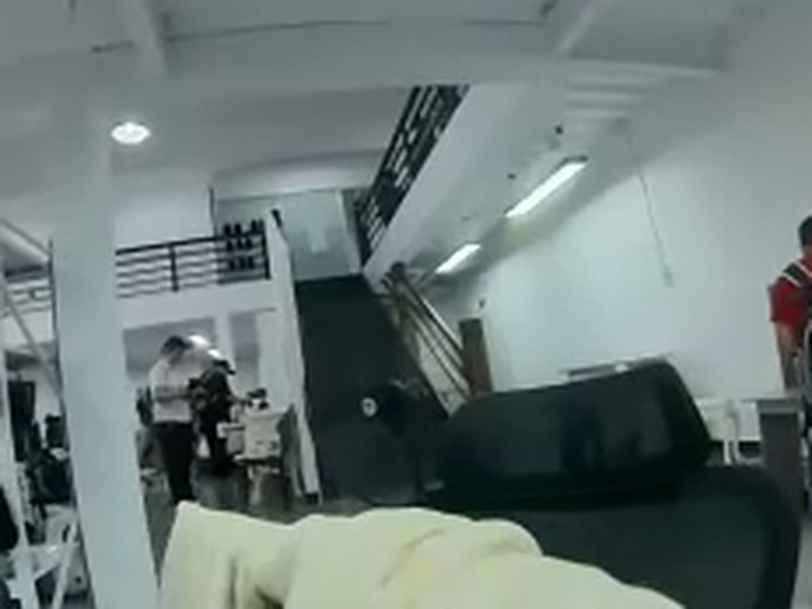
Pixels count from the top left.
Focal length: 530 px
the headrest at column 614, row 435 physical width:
15 centimeters
